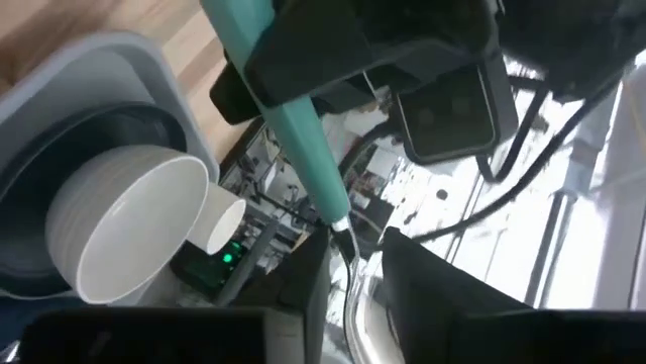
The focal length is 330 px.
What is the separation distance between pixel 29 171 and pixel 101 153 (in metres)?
0.047

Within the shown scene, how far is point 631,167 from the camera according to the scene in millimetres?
3125

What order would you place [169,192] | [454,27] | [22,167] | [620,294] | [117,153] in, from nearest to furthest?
[454,27]
[22,167]
[117,153]
[169,192]
[620,294]

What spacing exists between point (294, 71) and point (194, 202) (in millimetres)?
309

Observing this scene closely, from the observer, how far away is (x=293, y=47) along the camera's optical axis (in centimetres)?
8.4

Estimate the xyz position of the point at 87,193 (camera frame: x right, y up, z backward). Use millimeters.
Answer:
(-170, -7, -234)

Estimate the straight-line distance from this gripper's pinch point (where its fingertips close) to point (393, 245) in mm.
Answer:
18

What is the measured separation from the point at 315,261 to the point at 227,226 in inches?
15.63

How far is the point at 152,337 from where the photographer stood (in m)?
0.036

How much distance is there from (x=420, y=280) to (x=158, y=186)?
1.069ft

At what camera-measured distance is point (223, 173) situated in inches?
21.99

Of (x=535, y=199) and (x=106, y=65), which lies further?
(x=535, y=199)

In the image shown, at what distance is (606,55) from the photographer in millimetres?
161

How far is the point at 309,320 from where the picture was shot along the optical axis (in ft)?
0.204

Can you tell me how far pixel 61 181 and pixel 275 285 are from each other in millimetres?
269

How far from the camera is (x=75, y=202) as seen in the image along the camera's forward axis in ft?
0.767

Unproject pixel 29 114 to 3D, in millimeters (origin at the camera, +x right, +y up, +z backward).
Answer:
(-207, 49, -228)

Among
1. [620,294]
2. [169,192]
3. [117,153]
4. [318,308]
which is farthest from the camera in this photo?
[620,294]

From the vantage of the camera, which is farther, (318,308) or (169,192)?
(169,192)

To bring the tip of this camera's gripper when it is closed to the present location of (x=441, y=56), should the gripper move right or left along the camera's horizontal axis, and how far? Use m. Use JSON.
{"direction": "right", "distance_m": 0.030}

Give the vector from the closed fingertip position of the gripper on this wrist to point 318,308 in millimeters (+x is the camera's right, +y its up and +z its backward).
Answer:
(-12, -10, 34)

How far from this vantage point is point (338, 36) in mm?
87

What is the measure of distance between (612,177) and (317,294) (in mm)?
4177

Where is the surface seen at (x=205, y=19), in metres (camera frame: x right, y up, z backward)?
(-0.125, 0.173, -0.344)

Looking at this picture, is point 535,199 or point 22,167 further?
point 535,199

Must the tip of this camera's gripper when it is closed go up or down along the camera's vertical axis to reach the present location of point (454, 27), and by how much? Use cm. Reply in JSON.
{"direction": "up", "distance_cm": 6.9}

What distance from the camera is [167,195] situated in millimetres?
346
